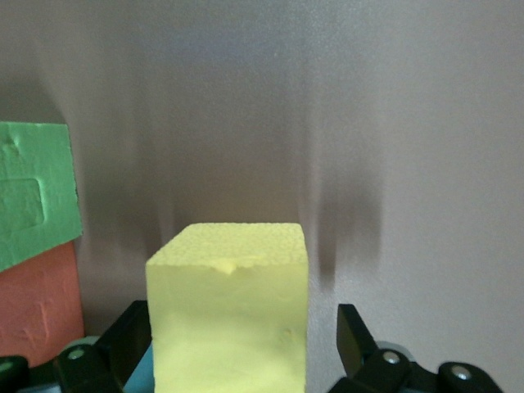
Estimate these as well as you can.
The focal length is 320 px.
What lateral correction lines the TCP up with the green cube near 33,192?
10 centimetres to the left

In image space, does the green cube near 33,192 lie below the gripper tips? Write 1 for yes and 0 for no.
0

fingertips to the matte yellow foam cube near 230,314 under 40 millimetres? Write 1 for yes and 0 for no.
0

